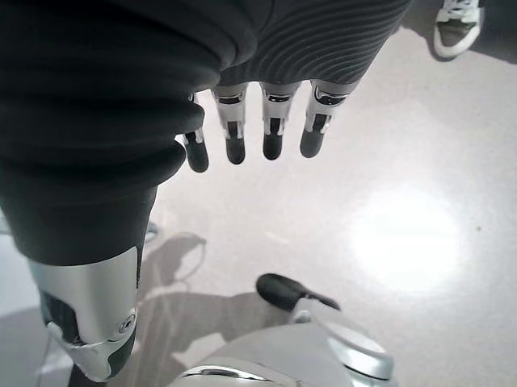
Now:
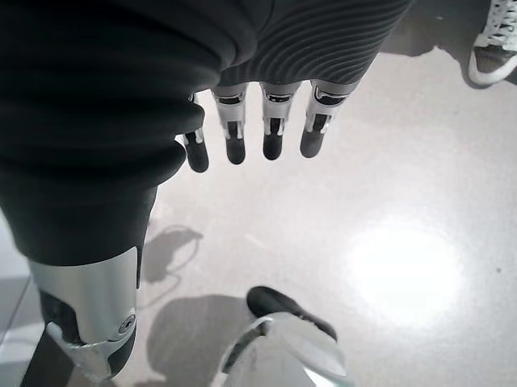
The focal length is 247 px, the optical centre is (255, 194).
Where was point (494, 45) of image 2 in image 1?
[454, 19]
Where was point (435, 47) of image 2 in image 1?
[401, 27]
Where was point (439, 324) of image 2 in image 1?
[430, 284]
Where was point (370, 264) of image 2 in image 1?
[363, 240]
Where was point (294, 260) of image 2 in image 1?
[294, 246]
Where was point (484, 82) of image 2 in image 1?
[449, 55]
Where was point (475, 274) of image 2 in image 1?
[458, 235]
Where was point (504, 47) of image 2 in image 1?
[463, 20]
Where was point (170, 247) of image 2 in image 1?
[177, 254]
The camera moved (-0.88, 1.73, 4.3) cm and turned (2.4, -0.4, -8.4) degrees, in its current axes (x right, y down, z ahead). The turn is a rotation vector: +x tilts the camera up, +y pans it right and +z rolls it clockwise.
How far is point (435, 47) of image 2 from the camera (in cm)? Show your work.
Same point in image 1: (401, 27)
Lens distortion: small
With the camera's turn undone = (401, 27) rotated by (-2.4, 0.4, 8.4) degrees = (421, 63)
Parallax in y = 63 - 47 = 16 px
Pixels from centre = 63 - 194 = -131 px
Depth = (focal length * move down - pixels from centre * move ahead) / parallax = (247 * 1.73 - (-131) * 4.3) / 16 = (427.31 - (-563.3)) / 16 = 990.61 / 16 = 61.9 cm
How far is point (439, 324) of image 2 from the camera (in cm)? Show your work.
Same point in image 1: (430, 284)
Lens distortion: small
With the camera's turn undone = (430, 284) rotated by (-2.4, 0.4, 8.4) degrees = (420, 322)
Parallax in x = 420 - 439 = -19 px
Pixels from centre = 420 - 255 = 165 px
Depth = (focal length * move right - pixels from centre * move ahead) / parallax = (247 * (-0.88) - 165 * 4.3) / (-19) = (-217.36 - 709.5) / (-19) = -926.86 / (-19) = 48.8 cm
